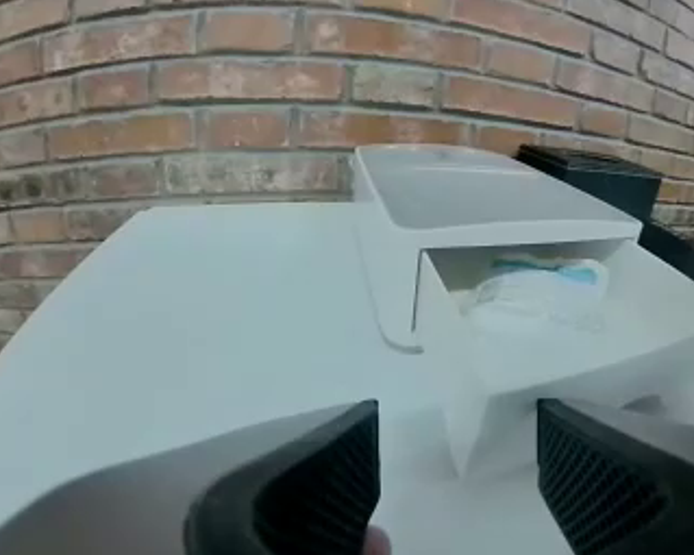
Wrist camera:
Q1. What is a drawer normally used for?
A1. It is used for storing things.

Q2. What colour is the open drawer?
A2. White

Q3. Which is nearest the camera out of point (259,279) and point (212,57)?
A3. Point (259,279)

Q4. Between point (286,251) and point (253,281), which is nearer the lens?
A4. Point (253,281)

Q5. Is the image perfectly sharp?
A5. No, it looks somewhat soft and blurry.

Q6. Which lies at the greater depth: the box at (516,327) or point (468,131)?
A6. Point (468,131)

